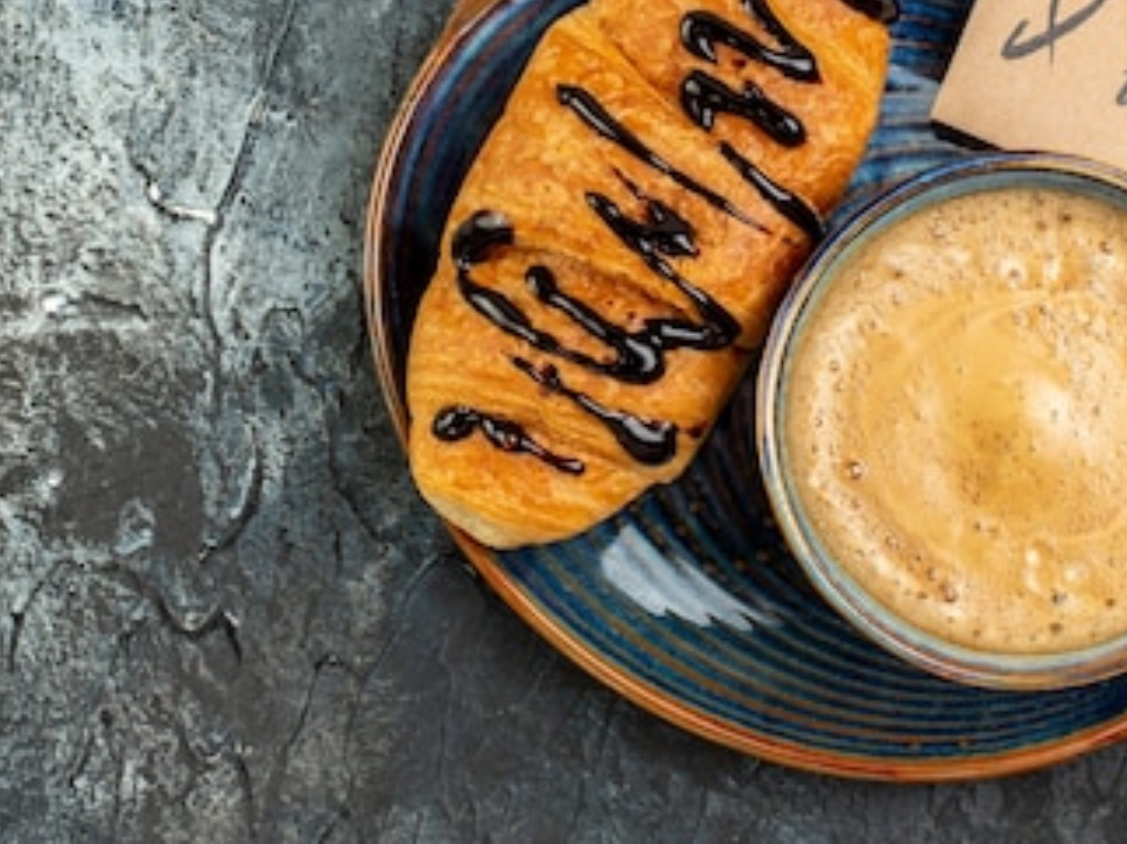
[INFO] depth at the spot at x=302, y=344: 64.6 centimetres
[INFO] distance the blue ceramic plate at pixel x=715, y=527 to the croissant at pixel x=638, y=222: 7.7 centimetres
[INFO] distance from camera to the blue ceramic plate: 61.8 centimetres
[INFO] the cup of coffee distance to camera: 57.5 centimetres
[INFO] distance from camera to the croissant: 58.3 centimetres
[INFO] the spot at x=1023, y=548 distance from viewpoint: 58.0 centimetres
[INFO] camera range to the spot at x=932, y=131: 61.7 centimetres
